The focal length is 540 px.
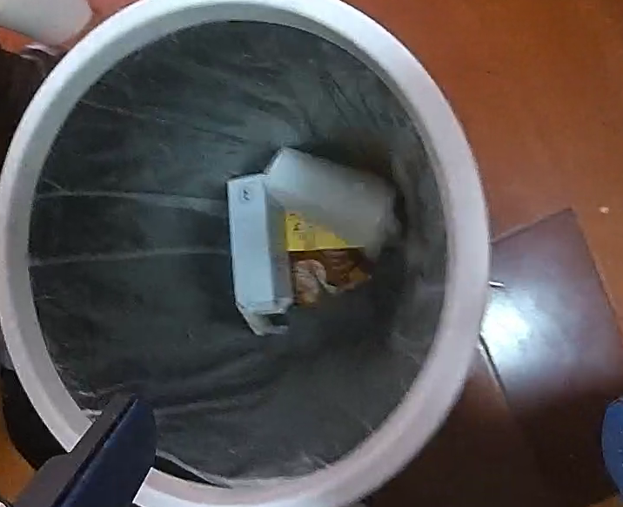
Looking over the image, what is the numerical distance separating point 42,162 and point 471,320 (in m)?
0.231

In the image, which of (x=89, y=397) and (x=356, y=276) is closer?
(x=89, y=397)

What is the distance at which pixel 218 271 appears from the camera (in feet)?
1.454

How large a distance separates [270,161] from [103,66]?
18.7 centimetres

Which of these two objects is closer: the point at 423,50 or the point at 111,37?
the point at 111,37

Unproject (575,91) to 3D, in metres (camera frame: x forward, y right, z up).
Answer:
(0.433, 0.238, 0.149)

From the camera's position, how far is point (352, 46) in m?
0.211

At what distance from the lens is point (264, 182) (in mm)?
432

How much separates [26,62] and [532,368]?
0.628 meters

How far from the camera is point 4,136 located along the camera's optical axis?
515 mm

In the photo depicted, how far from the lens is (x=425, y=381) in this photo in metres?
0.204

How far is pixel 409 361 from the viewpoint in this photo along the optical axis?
25.8cm

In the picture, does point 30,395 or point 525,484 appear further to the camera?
point 525,484

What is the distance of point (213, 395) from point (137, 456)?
22.5 cm

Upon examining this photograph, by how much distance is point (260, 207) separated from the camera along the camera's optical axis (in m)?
0.434

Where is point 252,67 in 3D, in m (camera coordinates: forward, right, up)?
(0.285, -0.034, 0.102)

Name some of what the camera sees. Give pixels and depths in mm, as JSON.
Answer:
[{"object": "bin", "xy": [461, 192], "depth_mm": 197}]

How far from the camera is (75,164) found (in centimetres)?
28.7
